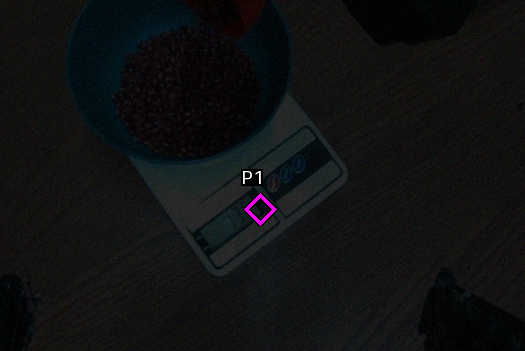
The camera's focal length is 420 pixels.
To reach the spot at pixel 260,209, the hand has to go right.
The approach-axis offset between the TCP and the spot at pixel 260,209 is 23.0cm.
